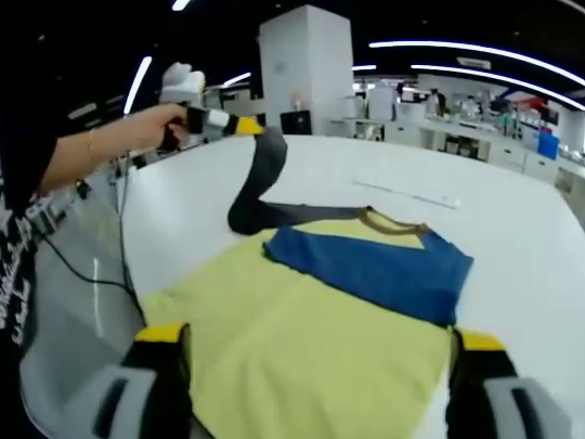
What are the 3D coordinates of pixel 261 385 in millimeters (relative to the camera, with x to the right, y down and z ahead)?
(-34, 155, 173)

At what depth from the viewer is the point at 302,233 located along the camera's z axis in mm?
395

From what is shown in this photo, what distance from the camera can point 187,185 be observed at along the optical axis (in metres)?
0.766

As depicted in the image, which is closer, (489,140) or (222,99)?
(489,140)

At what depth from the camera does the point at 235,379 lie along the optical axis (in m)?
0.179

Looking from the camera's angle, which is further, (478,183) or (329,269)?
(478,183)

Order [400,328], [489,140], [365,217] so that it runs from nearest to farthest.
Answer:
1. [400,328]
2. [365,217]
3. [489,140]

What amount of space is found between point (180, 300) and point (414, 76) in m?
7.225

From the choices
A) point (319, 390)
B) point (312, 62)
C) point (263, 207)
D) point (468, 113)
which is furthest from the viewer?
point (468, 113)

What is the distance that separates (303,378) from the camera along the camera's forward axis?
17.6cm

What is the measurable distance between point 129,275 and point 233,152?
101.4 cm

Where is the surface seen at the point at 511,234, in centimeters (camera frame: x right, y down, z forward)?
(44.1, 2.9, 30.2)

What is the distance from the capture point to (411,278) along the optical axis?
0.262 m

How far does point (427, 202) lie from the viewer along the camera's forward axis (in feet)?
1.518

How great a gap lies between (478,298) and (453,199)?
32.8 cm

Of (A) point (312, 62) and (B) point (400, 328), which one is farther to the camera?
(A) point (312, 62)

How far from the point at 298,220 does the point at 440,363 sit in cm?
34.2

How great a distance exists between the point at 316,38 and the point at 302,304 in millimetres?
3166

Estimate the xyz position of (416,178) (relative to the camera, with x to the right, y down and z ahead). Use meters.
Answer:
(0.367, -0.126, 0.602)

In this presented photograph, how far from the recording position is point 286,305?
26.3 centimetres

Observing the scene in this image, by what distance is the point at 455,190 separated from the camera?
506 mm

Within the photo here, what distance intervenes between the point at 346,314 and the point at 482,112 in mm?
6479

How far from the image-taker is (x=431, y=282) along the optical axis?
0.244m
